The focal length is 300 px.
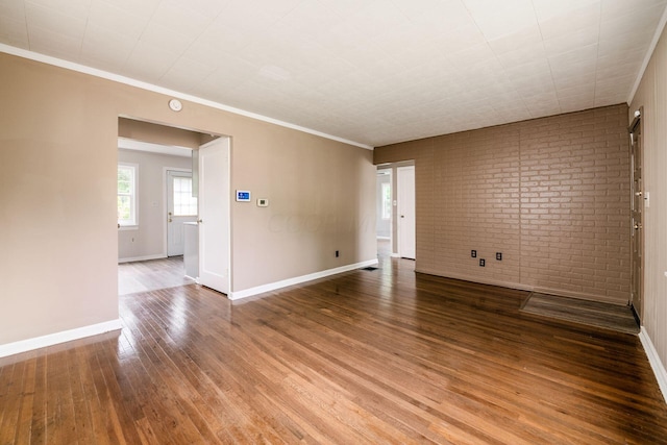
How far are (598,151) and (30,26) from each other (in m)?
5.98

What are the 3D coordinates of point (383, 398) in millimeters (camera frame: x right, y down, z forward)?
(323, 1150, 1940)

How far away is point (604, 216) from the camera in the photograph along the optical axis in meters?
3.86

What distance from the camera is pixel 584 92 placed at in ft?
11.2

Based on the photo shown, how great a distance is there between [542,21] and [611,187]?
2.83 metres

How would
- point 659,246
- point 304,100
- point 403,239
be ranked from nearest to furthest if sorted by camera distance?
point 659,246
point 304,100
point 403,239

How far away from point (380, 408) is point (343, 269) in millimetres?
3959

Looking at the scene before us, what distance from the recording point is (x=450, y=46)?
246 centimetres

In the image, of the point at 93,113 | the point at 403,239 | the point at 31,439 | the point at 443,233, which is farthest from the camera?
the point at 403,239

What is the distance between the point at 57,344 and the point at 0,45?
2568 millimetres

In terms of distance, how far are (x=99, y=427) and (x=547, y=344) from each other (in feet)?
11.2

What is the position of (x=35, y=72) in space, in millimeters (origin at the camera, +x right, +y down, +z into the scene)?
(-2588, -1306, 2586)

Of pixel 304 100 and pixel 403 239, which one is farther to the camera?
pixel 403 239

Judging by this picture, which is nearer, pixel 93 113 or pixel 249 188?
pixel 93 113

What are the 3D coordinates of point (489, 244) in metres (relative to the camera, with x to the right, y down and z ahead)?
(2.54, 0.36, 4.86)

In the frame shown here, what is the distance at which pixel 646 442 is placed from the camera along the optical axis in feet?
5.12

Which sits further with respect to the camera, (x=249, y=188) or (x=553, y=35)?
(x=249, y=188)

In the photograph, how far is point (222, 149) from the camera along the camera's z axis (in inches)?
167

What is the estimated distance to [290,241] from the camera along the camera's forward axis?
4.81 meters

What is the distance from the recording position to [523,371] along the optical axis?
88.5 inches

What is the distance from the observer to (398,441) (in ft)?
5.16

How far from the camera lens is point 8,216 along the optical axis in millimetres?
2482

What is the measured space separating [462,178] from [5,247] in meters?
5.69
